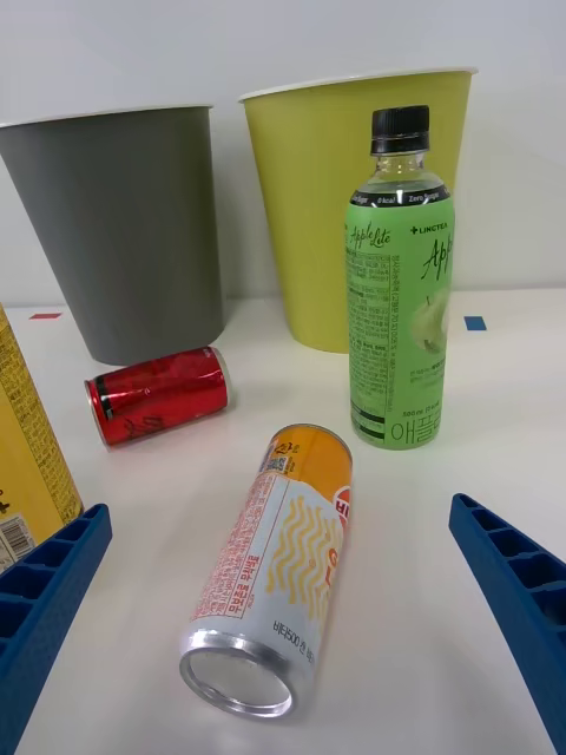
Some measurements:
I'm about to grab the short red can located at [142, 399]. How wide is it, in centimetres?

about 5.2 cm

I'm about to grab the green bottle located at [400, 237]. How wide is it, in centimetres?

about 6.1 cm

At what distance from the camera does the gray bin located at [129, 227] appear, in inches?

about 16.1 in

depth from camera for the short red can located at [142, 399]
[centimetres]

about 34.1 cm

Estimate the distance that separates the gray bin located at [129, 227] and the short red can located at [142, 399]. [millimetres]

about 168 mm

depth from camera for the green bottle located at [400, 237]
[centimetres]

about 24.9 cm

